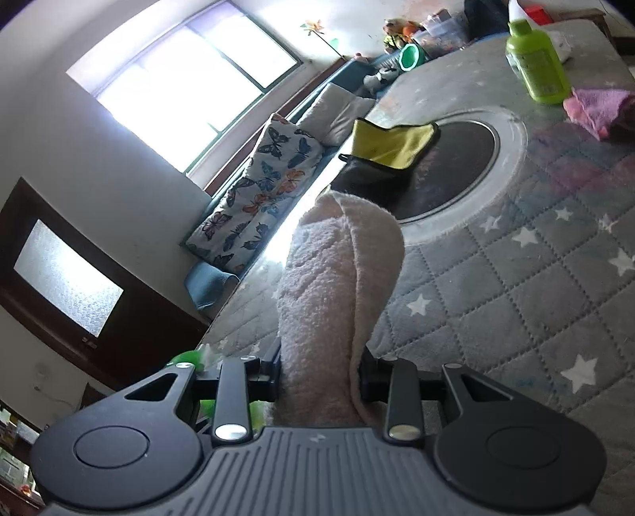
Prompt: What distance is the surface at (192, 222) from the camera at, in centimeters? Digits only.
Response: 188

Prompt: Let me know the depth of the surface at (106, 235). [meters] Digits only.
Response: 1.58

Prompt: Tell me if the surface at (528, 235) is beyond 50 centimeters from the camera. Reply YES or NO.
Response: NO.

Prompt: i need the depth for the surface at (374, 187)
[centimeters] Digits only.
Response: 44

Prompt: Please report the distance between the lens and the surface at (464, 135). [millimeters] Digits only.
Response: 367

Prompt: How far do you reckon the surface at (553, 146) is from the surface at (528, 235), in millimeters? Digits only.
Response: 136

